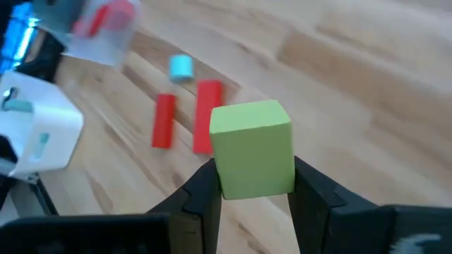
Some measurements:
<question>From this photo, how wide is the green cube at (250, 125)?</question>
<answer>around 2.9 centimeters</answer>
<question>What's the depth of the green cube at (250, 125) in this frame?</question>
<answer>around 8.3 centimeters</answer>
